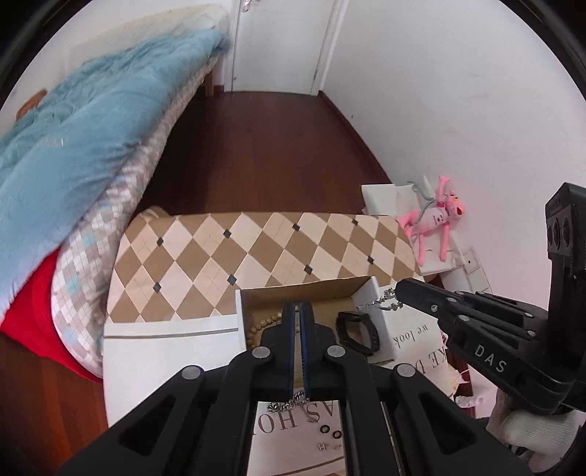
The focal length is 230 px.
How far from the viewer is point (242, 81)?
5.494 feet

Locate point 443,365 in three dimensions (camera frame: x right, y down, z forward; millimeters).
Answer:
(272, 213, 303)

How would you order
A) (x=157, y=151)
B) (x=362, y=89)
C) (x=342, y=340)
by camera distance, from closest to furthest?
(x=342, y=340) → (x=157, y=151) → (x=362, y=89)

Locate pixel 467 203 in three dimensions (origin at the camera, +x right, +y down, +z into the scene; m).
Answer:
(0.690, -0.183, 0.693)

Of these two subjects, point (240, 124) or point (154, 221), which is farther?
point (240, 124)

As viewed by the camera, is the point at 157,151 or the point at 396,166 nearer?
the point at 157,151

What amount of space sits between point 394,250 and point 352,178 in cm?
95.7

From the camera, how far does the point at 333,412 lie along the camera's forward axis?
0.248 meters

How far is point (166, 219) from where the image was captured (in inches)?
14.13

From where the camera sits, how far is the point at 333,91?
5.485 ft

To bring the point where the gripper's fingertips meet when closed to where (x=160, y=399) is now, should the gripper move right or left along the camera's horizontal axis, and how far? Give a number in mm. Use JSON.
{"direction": "left", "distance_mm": 40}

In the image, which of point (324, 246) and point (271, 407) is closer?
point (271, 407)

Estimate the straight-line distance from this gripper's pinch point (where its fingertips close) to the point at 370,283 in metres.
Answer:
0.193

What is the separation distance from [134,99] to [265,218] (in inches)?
18.48

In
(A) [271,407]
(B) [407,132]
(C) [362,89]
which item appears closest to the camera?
(A) [271,407]

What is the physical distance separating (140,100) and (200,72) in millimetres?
819

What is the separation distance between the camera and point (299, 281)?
0.348 meters

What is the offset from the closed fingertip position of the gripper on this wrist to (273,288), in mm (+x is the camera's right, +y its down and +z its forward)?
(-25, 12, 132)

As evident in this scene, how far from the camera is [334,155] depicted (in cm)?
136.0

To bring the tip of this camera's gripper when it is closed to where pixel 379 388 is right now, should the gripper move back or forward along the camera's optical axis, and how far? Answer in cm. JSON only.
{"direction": "back", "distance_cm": 6.7}

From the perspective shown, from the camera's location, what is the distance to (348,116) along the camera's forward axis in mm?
1519

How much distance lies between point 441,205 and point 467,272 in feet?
0.972

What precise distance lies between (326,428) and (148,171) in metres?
0.653

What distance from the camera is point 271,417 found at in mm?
234

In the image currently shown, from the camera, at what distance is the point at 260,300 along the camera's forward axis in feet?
0.947

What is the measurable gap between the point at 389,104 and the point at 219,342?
1402mm

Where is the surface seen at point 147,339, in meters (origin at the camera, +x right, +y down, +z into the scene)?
(-0.211, 0.130, 0.252)
